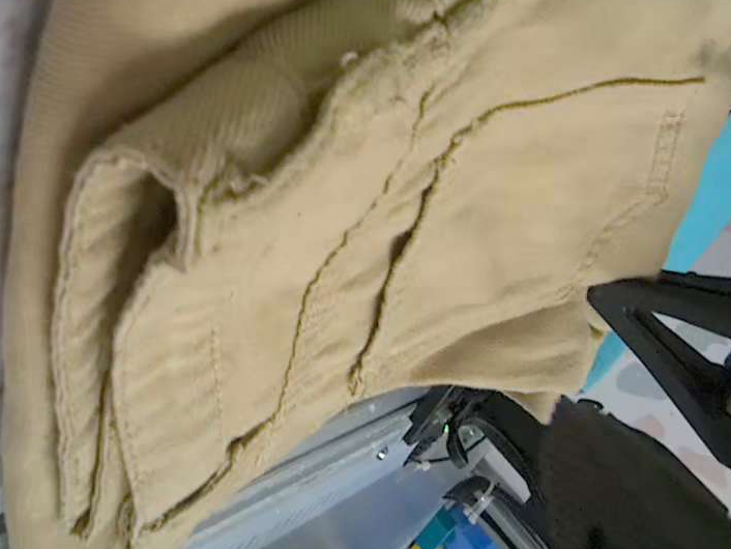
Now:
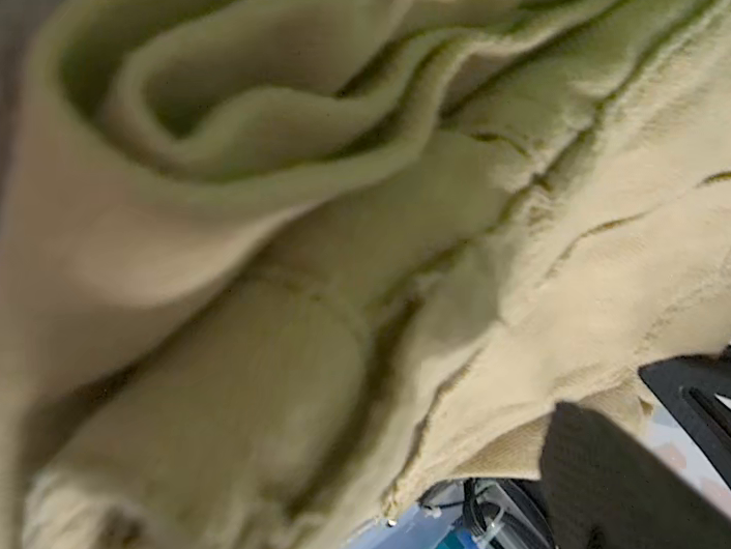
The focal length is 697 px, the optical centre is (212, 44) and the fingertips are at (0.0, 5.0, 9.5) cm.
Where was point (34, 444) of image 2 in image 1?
[72, 156]
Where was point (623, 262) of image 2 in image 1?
[555, 170]
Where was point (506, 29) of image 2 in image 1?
out of view
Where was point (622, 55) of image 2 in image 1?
out of view
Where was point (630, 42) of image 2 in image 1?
out of view
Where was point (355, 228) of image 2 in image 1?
[297, 28]
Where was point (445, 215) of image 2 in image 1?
[365, 30]
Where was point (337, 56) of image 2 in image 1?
out of view
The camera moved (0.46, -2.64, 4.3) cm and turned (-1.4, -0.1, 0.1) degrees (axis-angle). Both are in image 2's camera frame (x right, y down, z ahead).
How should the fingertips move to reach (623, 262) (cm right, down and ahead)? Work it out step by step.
Match in image 1: (555, 170)
Lens distortion: small
With the camera's turn undone = (555, 170) rotated by (1.4, 0.1, -0.1) degrees = (555, 152)
Parallax in y = 152 − 262 = -110 px
Pixels from centre = 152 − 44 = 108 px
Depth = (focal length × move down − pixels from centre × move ahead) / parallax = (697 × (-2.64) − 108 × 4.3) / (-110) = (-1840.08 − 464.4) / (-110) = -2304.48 / (-110) = 20.9 cm
Right of the camera ≈ 12.4 cm
Down from the camera ≈ 6.1 cm
Offset = (right, down, depth) − fingertips = (12.4, 6.1, 20.9) − (0.0, 5.0, 9.5) = (12.4, 1.1, 11.4) cm
Between the fingers? no
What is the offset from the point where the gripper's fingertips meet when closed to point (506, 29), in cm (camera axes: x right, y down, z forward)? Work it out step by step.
Match in image 1: out of view, so can't triangulate
Depth by eye ≈ 10.8 cm
Right of the camera = (x − centre x) × depth / focal length = (506 − 212) × 10.8 / 697 = 4.6 cm
Down from the camera = (y − centre y) × depth / focal length = (29 − 44) × 10.8 / 697 = -0.2 cm
Offset = (right, down, depth) − fingertips = (4.6, -0.2, 10.8) − (0.0, 5.0, 9.5) = (4.6, -5.2, 1.3) cm
Between the fingers? no
